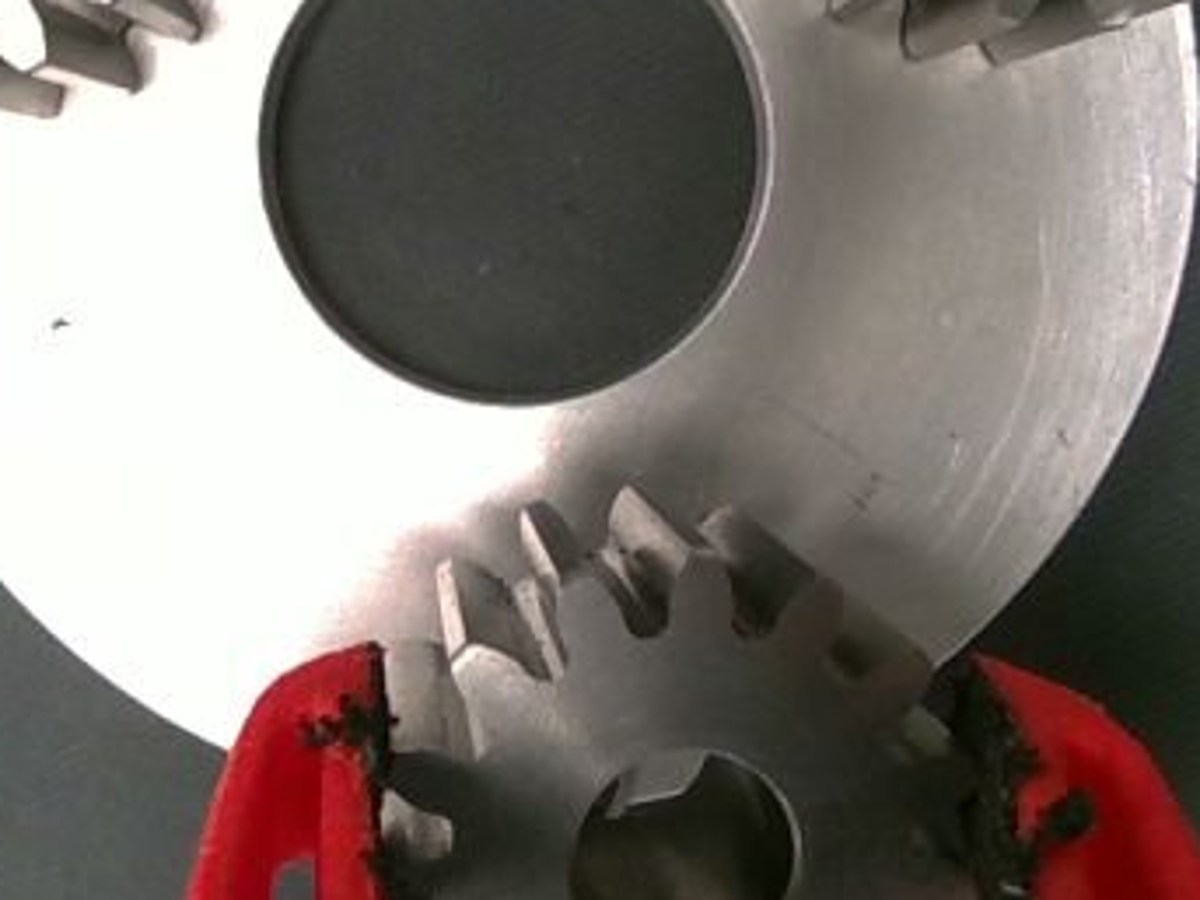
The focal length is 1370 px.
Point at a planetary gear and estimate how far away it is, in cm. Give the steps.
Pixel: (683, 782)
Edge pixels: (398, 833), (953, 802)
Apparent size = sqrt((953 - 398)**2 + (833 - 802)**2) = 556 px
Actual size ~ 3.7 cm
Depth = focal length * actual size / apparent size = 1370 * 3.7 / 556 = 9.1 cm
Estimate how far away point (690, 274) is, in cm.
14.2
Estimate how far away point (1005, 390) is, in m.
0.140
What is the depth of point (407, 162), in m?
0.141
